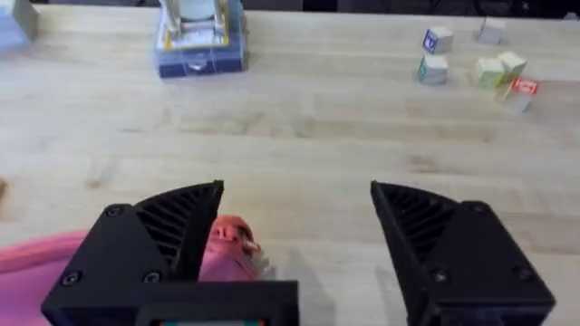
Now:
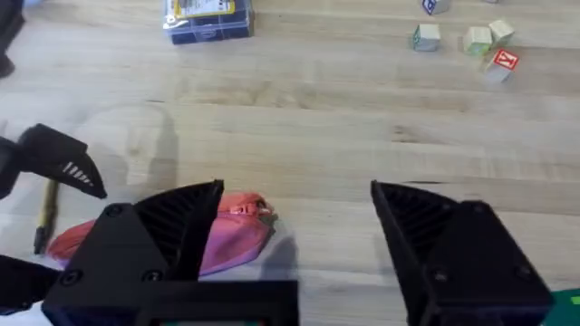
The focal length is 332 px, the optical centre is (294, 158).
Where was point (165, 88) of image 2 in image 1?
[144, 118]
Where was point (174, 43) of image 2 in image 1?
[161, 75]
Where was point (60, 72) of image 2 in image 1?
[29, 104]
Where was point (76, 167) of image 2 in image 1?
moved
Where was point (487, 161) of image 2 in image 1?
[527, 194]
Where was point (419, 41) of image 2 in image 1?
[425, 72]
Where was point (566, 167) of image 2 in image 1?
out of view
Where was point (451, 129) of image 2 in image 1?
[476, 159]
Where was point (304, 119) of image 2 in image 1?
[301, 148]
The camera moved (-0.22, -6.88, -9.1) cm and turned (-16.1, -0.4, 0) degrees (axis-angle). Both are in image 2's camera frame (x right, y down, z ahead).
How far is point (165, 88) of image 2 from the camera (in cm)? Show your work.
Same point in image 1: (144, 118)
Lens distortion: small
Corrected for the turn = (144, 118) rotated by (16.1, 0.4, 0) degrees = (135, 18)
Disparity in y = 18 - 88 = -70 px
Pixels from centre = 18 - 158 = -140 px
Depth = (focal length · move down - pixels from centre · move ahead) / disparity = (332 · (-6.88) - (-140) · (-9.1)) / (-70) = (-2284.16 - 1274) / (-70) = -3558.16 / (-70) = 50.8 cm
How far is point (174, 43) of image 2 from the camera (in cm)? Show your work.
Same point in image 1: (161, 75)
Lens distortion: small
Corrected for the turn = (161, 75) rotated by (16.1, 0.4, 0) degrees = (148, -34)
Disparity in y = -34 - 43 = -77 px
Pixels from centre = -34 - 158 = -192 px
Depth = (focal length · move down - pixels from centre · move ahead) / disparity = (332 · (-6.88) - (-192) · (-9.1)) / (-77) = (-2284.16 - 1747.2) / (-77) = -4031.36 / (-77) = 52.4 cm
